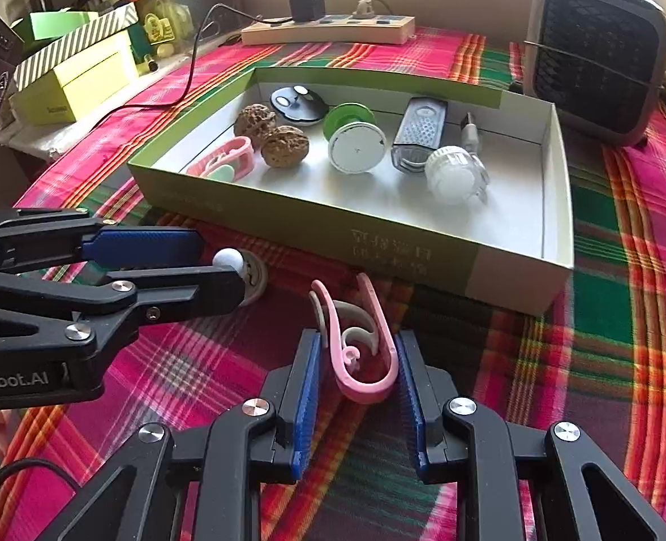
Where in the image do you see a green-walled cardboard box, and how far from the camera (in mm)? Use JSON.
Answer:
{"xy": [300, 224], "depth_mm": 149}

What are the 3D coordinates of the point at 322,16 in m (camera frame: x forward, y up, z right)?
(0.411, 0.369, -0.021)

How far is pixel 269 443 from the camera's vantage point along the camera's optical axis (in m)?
0.073

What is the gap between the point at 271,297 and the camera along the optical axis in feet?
0.514

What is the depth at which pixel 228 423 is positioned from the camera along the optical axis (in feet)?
0.243

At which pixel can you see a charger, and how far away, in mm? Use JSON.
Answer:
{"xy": [305, 0], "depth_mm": 375}

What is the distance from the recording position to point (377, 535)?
92 mm

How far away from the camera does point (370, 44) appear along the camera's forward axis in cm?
37.2

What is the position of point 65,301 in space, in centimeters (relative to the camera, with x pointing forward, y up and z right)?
(7.6, -1.0, -7.5)

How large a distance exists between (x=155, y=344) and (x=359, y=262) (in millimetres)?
104

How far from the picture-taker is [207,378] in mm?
135

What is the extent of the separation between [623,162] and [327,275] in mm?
241

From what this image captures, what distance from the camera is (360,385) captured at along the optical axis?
0.103 m

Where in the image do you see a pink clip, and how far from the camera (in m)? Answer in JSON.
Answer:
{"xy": [362, 349], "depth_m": 0.118}

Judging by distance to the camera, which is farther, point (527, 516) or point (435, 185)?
point (435, 185)

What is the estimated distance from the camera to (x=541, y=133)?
0.189m

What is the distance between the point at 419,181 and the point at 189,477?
0.179 metres

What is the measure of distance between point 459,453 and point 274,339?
0.094 meters

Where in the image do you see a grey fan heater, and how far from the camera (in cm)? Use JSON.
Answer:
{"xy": [597, 55], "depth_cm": 15.9}

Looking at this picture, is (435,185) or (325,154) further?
(325,154)

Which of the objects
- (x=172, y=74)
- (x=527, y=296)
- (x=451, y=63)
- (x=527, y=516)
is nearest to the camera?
(x=527, y=516)
